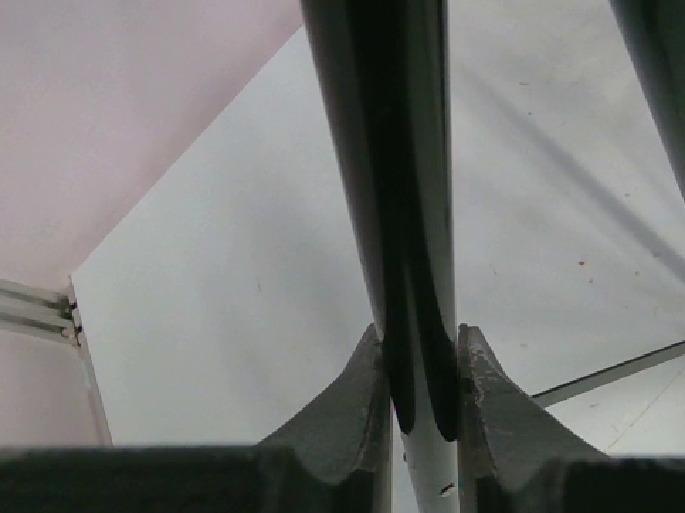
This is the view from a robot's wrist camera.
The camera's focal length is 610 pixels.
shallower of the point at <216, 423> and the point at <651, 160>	The point at <651, 160>.
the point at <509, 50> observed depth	37 cm.
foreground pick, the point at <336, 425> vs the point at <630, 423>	The point at <336, 425>.
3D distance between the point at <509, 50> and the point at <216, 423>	31 cm.
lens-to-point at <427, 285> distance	9 cm.
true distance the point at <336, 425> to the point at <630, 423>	22 cm.
